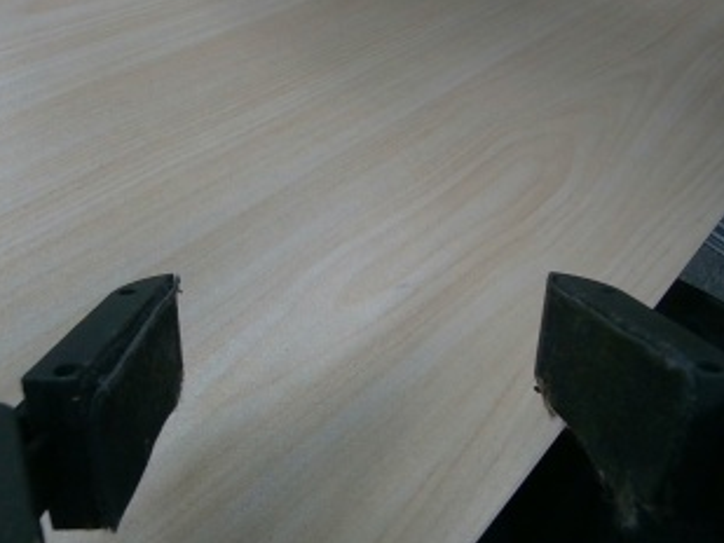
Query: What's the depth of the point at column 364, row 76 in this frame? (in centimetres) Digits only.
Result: 21.2
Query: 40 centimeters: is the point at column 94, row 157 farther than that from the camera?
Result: No
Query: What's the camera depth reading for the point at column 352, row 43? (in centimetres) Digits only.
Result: 22.4
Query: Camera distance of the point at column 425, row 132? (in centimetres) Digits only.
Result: 20.0
